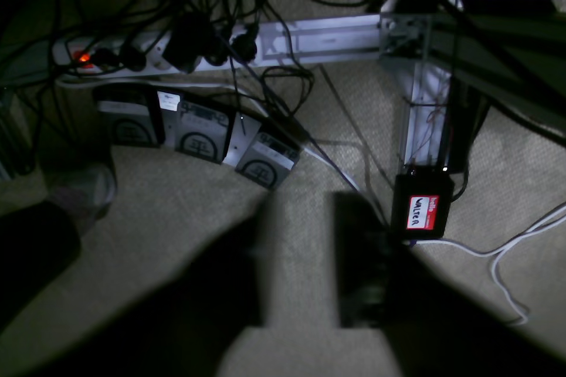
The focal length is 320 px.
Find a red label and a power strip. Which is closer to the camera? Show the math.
Red label: at (423, 211), depth ≈ 60.1 cm
Power strip: at (158, 47), depth ≈ 45.4 cm
Comparison: 45.4 < 60.1
Closer to the camera: power strip
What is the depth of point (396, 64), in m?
0.496
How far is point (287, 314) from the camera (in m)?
0.897
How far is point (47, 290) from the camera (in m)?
0.893
